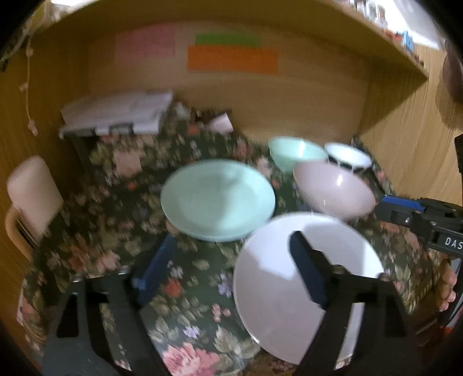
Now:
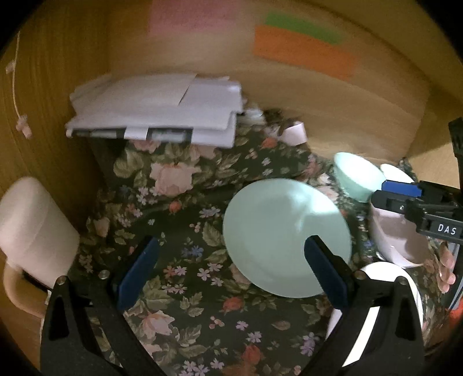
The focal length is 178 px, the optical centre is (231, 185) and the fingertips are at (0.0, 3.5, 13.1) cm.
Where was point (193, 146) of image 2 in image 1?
[138, 136]
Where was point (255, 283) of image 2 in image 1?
[183, 231]
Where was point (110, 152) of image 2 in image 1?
[87, 148]
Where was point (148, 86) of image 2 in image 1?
[113, 100]
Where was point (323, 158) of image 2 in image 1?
[257, 142]
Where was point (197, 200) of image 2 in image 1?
[148, 180]
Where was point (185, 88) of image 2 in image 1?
[136, 99]
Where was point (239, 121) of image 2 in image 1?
[169, 117]
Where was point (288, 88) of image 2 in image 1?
[219, 89]
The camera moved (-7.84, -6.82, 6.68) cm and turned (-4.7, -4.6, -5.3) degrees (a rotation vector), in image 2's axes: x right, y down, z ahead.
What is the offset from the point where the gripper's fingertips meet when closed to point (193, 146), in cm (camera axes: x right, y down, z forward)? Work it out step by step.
Match in image 1: (138, 136)
Lens distortion: too large to triangulate
Depth by eye ~ 18.6 cm
Right of the camera ~ -4.1 cm
Down from the camera ~ -4.3 cm
From the fingertips = (right, down, depth) - fingertips = (-4.1, -4.3, 18.6) - (0.0, 3.5, 13.1) = (-4.1, -7.8, 5.5) cm
Between the fingers? no
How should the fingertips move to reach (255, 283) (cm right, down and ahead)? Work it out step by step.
Match in image 1: (183, 231)
Lens distortion: too large to triangulate
Depth by eye ~ 16.2 cm
Right of the camera ~ 2.5 cm
Down from the camera ~ 10.0 cm
From the fingertips = (right, down, depth) - fingertips = (2.5, 10.0, 16.2) - (0.0, 3.5, 13.1) = (2.5, 6.5, 3.1) cm
Between the fingers? no
